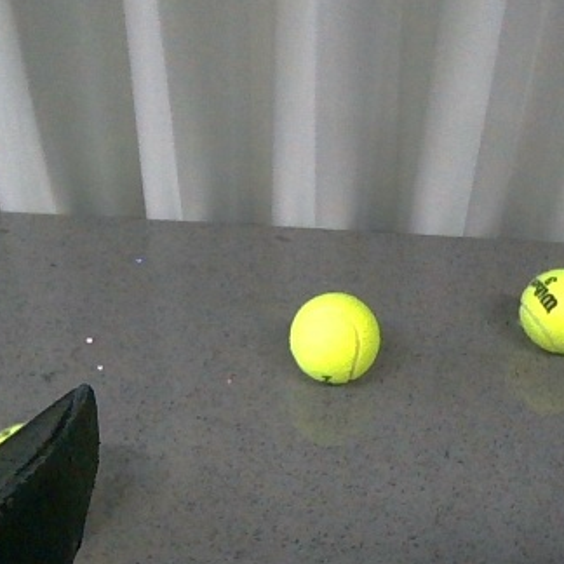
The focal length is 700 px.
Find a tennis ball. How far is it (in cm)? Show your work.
Pixel: (335, 329)
Edges: (289, 338), (380, 338)
Size in the image = 380 - 289 = 91 px
Physical size ≈ 6.6 cm
Depth = focal length * physical size / size in the image = 700 * 6.6 / 91 = 50.8 cm
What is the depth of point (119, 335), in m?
0.570
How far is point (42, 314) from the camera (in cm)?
58.9
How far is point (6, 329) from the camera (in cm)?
56.8
